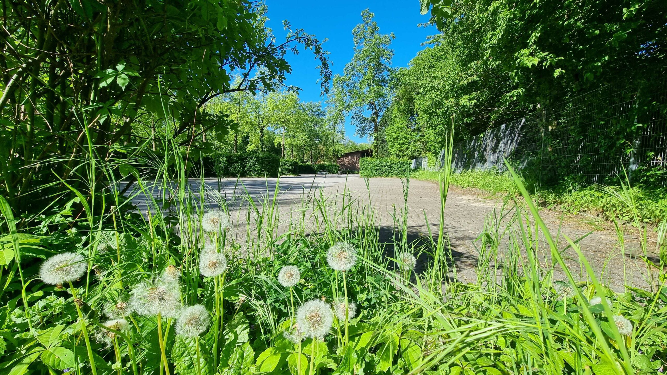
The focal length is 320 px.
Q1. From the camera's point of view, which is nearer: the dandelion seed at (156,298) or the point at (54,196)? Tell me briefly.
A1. The dandelion seed at (156,298).

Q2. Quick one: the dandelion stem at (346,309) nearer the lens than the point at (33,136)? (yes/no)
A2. yes

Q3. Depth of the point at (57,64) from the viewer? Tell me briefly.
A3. Looks like 50.5 centimeters.

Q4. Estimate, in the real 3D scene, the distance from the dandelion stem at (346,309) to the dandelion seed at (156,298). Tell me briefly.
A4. 21.0 centimeters

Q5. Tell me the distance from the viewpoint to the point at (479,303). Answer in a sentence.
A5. The camera is 45.1 centimeters from the point at (479,303).

